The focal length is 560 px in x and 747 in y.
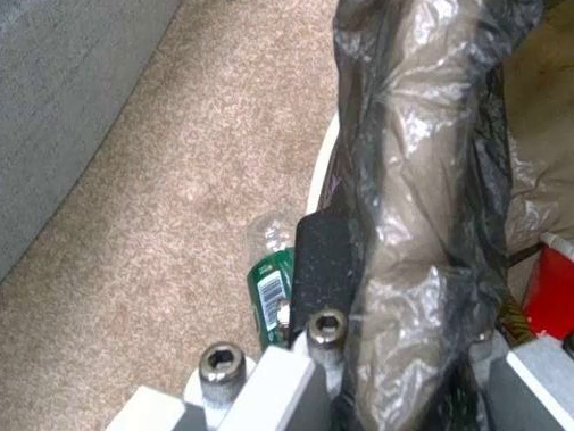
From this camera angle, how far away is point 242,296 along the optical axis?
49.1cm

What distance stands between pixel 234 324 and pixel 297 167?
13.7cm

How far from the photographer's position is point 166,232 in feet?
1.67

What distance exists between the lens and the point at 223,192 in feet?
1.74

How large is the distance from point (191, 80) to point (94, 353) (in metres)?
0.23

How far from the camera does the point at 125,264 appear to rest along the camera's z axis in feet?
1.62

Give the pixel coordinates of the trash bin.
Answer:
(421, 195)

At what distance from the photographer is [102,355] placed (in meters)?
0.46

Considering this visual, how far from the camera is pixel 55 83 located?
44.4 centimetres

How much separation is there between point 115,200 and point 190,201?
6.7 cm

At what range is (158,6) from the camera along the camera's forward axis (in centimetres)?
56.6

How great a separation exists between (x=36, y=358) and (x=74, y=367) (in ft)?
0.10

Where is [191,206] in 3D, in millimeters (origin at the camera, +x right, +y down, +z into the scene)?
(-87, -7, 522)

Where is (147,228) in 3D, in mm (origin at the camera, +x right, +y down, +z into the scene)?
(-124, 8, 510)

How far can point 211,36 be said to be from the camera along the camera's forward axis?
60.8 centimetres
